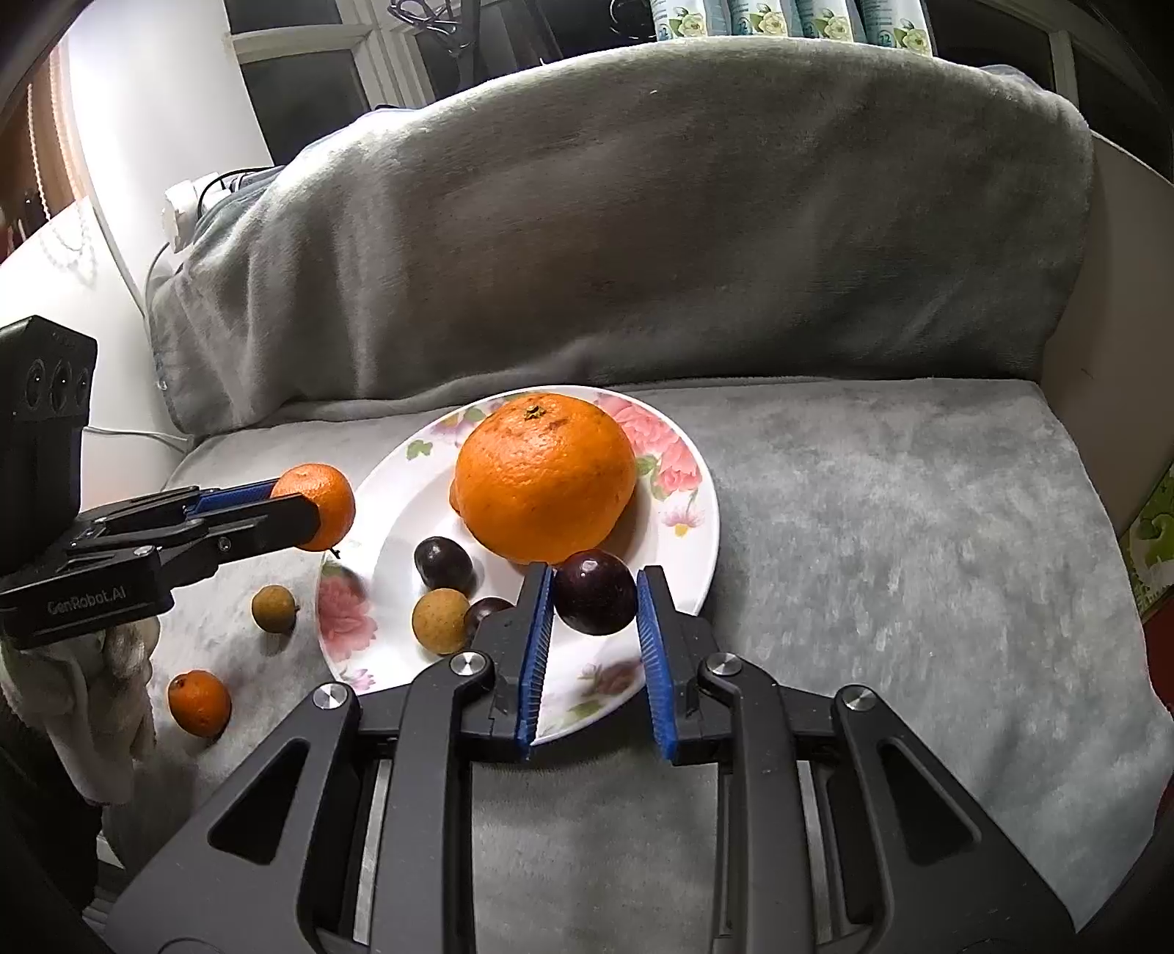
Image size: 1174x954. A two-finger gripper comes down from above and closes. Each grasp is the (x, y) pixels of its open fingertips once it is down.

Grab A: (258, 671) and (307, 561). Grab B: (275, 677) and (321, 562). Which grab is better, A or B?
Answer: A

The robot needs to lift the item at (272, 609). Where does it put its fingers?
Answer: [[262, 651], [305, 580]]

